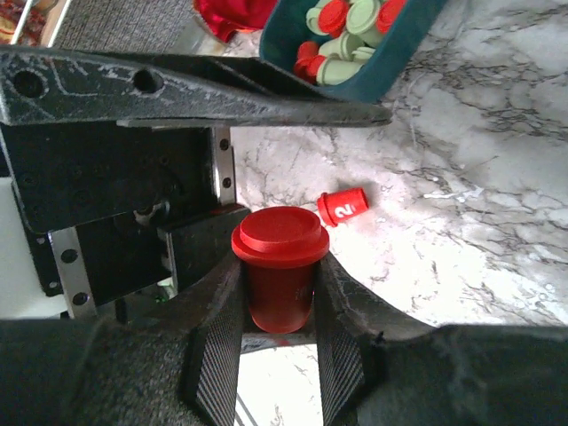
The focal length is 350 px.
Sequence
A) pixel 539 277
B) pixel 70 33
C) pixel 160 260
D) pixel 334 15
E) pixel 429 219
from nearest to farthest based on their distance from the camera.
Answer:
pixel 160 260
pixel 539 277
pixel 429 219
pixel 334 15
pixel 70 33

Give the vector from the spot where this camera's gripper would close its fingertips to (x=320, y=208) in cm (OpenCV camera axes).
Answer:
(3.9, -2.5, 18.8)

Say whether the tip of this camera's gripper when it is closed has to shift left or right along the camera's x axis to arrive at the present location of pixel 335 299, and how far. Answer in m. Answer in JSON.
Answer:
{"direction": "right", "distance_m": 0.019}

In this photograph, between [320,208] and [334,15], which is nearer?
[320,208]

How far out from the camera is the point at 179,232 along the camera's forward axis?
0.530 feet

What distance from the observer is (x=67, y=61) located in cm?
9.9

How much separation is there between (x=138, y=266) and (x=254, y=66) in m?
0.110

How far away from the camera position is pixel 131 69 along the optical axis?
10.7 cm

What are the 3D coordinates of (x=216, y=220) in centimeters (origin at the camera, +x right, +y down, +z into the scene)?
(-3.5, 0.3, 17.4)

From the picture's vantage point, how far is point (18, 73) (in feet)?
0.306

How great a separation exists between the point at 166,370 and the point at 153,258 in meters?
0.132

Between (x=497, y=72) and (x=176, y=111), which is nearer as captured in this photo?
(x=176, y=111)

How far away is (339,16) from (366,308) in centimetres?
35.7

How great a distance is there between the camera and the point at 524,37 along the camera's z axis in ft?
0.939

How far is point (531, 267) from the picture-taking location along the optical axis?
0.253 meters

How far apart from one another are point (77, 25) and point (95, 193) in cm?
55.3

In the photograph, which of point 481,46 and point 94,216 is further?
point 481,46

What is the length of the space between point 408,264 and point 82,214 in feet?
0.852

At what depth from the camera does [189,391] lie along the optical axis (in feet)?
0.201

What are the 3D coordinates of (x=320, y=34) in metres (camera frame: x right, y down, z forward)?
(0.041, -0.213, 0.408)

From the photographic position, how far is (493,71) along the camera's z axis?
0.969 feet

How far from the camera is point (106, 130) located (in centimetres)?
13.1

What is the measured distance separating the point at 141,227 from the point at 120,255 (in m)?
0.016

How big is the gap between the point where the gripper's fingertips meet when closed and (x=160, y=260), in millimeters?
64

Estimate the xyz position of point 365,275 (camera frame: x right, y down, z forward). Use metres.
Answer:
(0.075, 0.057, 0.330)

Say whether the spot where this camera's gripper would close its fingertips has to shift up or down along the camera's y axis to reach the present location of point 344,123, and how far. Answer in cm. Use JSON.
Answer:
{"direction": "up", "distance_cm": 4.9}

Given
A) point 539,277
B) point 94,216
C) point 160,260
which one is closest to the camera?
point 94,216
